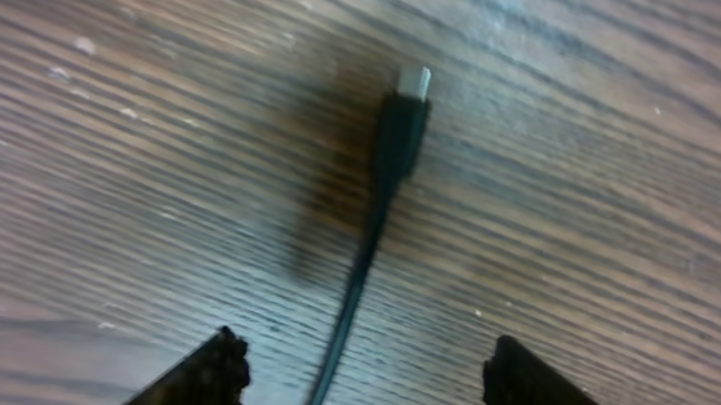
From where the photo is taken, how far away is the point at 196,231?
12.0 cm

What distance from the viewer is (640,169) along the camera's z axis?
110 millimetres

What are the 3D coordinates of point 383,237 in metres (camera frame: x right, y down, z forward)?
(0.007, 0.010, 0.117)

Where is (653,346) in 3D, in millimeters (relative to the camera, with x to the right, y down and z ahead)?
(87, 43, 120)

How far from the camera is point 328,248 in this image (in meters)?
0.119

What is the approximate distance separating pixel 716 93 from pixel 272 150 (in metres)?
0.117

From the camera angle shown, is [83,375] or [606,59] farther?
[83,375]

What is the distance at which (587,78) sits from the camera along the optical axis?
0.105 m

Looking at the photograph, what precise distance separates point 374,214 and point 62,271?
3.67 inches

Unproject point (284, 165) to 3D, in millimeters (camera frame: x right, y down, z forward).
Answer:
(-20, -10, 114)

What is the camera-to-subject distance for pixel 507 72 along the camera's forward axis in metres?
0.106

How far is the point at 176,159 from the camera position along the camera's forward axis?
0.116 metres

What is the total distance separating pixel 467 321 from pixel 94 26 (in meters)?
0.129

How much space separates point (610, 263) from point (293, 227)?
90 millimetres

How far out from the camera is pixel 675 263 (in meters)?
0.115

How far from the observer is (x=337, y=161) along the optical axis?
11.3cm

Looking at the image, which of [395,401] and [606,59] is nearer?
[606,59]

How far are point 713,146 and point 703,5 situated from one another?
0.118 ft

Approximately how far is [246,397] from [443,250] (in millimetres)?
76

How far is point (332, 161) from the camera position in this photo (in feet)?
0.372
